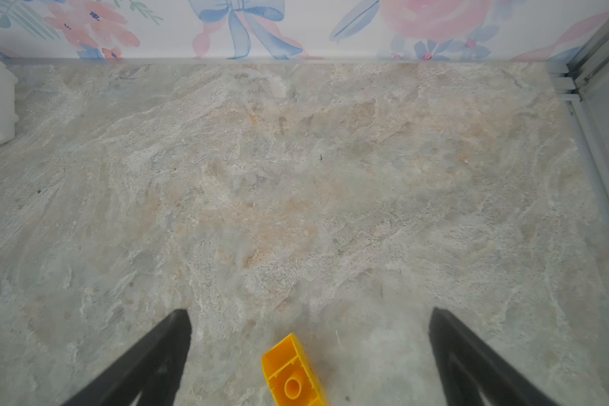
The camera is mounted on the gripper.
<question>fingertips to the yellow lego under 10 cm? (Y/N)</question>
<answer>N</answer>
